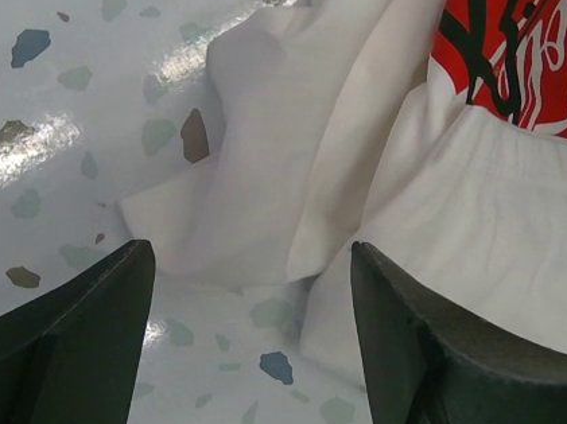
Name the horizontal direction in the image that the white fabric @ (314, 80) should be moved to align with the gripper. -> left
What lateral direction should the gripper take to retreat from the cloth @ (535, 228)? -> left
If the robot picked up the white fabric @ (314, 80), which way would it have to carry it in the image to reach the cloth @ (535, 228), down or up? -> down
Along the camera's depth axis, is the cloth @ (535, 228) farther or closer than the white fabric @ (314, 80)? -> farther
